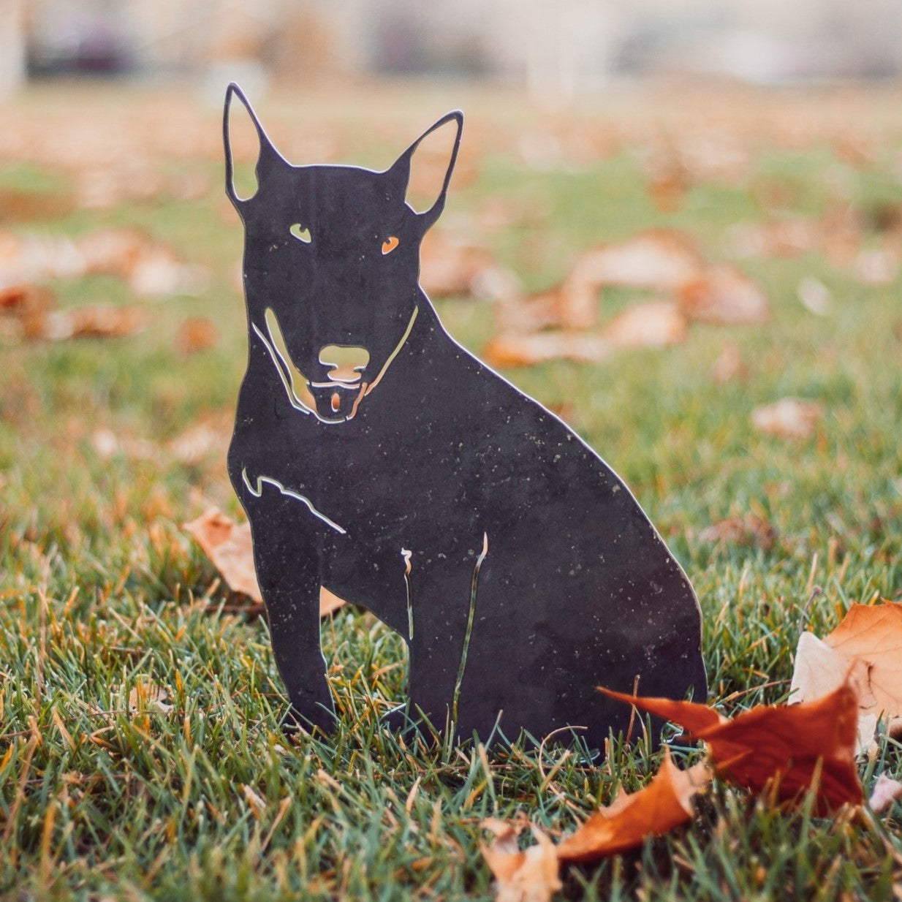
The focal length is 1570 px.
dist the fallen leaf seen at (775, 743) to the dog garden stake seen at (431, 482)? No need to be exact.
Estimated: 19 cm.

dist the spot at pixel (417, 491) to the spot at pixel (637, 533)? No need to be exact.
Estimated: 10 cm.

dist the spot at pixel (495, 452) to the spot at pixel (645, 585)? No need to be exact.
Estimated: 9 cm.

